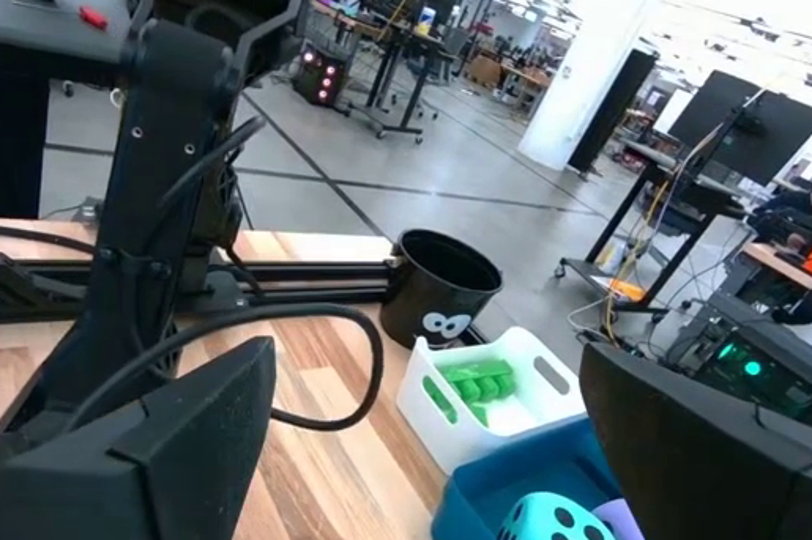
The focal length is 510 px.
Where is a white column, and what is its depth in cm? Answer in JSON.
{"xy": [579, 103], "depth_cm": 548.6}
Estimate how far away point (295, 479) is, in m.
0.439
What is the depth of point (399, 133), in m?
5.475
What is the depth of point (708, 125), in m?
2.919
